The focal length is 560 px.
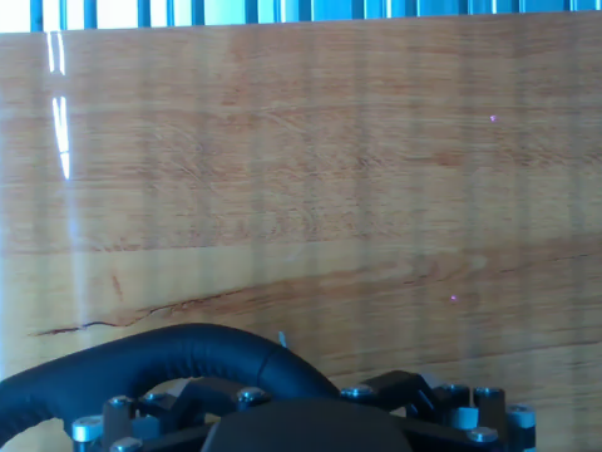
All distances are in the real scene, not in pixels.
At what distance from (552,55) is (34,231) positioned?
1.338 feet

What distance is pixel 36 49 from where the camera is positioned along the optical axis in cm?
42.4

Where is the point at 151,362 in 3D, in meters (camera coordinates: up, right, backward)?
(-0.079, -0.087, -0.332)

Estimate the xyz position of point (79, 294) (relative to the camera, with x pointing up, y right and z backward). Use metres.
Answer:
(-0.051, -0.164, -0.426)

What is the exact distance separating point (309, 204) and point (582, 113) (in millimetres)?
217

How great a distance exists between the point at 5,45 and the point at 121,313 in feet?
0.70

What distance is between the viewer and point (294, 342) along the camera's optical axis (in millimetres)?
426

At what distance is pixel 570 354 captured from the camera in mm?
426

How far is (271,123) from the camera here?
42.5cm

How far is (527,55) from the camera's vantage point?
0.42m

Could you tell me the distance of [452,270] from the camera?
42.5cm

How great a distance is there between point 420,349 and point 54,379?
250 mm

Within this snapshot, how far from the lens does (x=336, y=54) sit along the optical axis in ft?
1.39

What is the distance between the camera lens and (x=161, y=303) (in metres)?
0.43

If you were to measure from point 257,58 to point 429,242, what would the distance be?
189 millimetres

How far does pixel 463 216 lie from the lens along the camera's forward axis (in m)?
0.42

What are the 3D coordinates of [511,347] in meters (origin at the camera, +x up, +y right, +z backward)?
(-0.091, 0.158, -0.426)

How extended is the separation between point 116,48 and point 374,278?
0.844 ft
